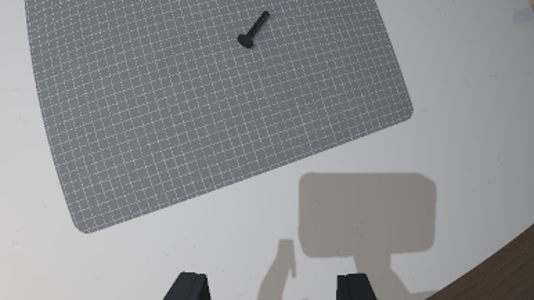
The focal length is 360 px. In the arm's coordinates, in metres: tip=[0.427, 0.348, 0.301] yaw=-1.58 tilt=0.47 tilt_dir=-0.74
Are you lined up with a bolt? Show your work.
Bolt: at (252, 31)
Where the gripper would land: (209, 201)
Gap right in the picture ~ 0.044 m
Gap up in the picture ~ 0.181 m
Picture right, in the arm's axes = (cos(yaw), sin(yaw)) = (cos(-1.58), sin(-1.58)) = (-0.009, -1.000)
Picture up, in the arm's axes = (-sin(yaw), cos(yaw)) = (1.000, -0.009)
Move = gap right * picture right + gap up * picture up = 0.044 * (-0.009, -1.000) + 0.181 * (1.000, -0.009) = (0.181, -0.046) m
New position = tip + move = (0.427, 0.348) + (0.181, -0.046) = (0.608, 0.302) m
Distance to move = sqrt(0.181**2 + (-0.046)**2) = 0.187 m
Lined up (within 0.02 m)? 0.187 >= 0.02, so no
